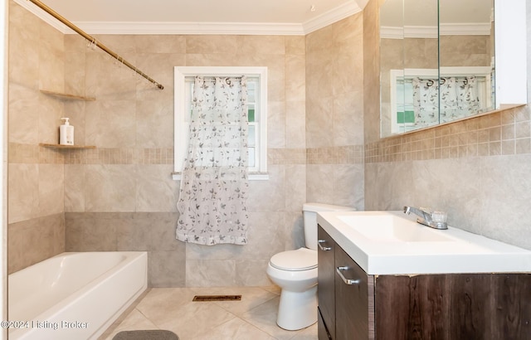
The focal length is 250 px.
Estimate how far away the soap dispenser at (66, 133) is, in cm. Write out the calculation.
Opposite edges: (66, 117), (66, 145)
True span ~ 26.2 cm
Span in the image = 145 - 117 = 28 px
Depth = focal length * true span / span in the image = 250 * 26.2 / 28 = 233.9 cm
